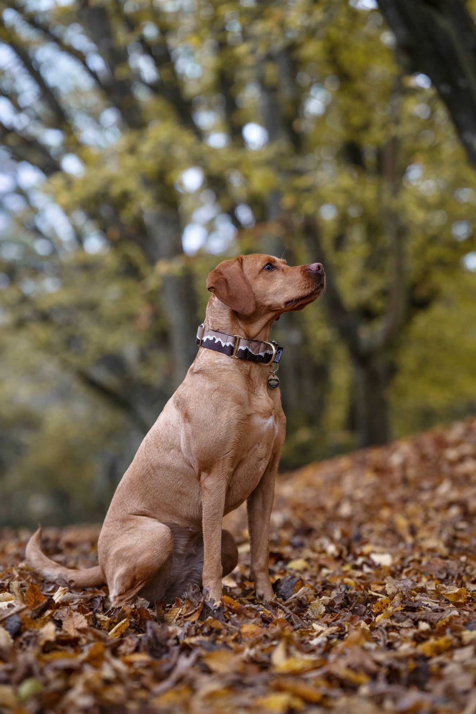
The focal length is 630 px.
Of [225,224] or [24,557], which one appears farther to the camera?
[225,224]

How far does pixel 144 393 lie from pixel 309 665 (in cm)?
1293

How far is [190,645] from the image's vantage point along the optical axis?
9.92 feet

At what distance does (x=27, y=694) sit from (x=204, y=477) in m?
1.65

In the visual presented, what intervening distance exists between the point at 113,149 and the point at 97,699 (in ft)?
31.7

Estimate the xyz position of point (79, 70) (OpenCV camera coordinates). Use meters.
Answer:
(-3.57, -6.45, 14.22)

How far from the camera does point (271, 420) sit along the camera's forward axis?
3.91 metres

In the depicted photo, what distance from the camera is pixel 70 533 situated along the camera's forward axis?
8.38 meters

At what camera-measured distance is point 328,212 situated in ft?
52.2

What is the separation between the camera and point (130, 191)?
1206 centimetres

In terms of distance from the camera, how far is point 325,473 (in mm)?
10146

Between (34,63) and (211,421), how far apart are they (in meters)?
11.4

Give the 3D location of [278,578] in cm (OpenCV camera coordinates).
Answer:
(30, 162, 461)

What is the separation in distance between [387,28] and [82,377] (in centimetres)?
1046

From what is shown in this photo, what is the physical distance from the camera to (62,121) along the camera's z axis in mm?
12684

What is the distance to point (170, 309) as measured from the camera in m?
12.0

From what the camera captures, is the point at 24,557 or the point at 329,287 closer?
the point at 24,557

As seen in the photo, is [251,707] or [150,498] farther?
[150,498]

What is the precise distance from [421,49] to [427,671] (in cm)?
588

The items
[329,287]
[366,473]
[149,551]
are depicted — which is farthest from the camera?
[329,287]

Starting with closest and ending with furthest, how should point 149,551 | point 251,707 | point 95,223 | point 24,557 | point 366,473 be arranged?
point 251,707
point 149,551
point 24,557
point 366,473
point 95,223

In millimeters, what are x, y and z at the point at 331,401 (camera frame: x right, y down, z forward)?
(2904, 1369, 19559)

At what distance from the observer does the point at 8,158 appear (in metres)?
14.2
